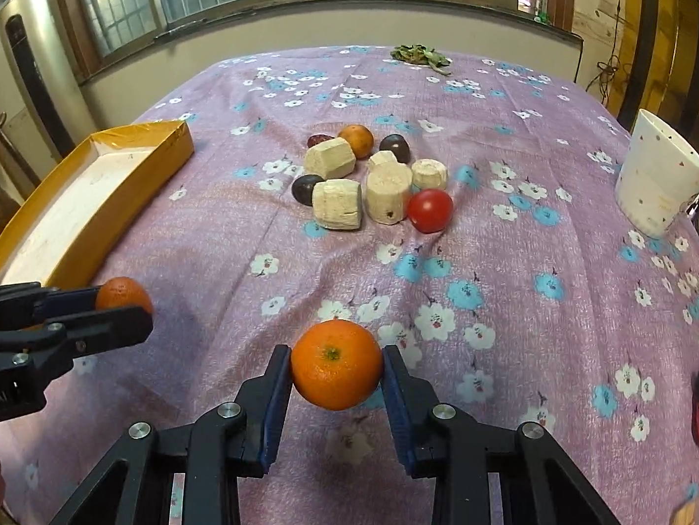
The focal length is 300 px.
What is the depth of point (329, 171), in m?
0.22
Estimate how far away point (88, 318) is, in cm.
9.5
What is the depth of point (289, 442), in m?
0.13
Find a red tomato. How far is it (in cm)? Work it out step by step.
Location: (429, 210)
Edges: (430, 188), (430, 234)
Span in pixels = 234 - 188 = 46 px
True span ≈ 3.0 cm
Distance = focal length × true span / span in pixels = 300 × 3.0 / 46 = 19.6 cm
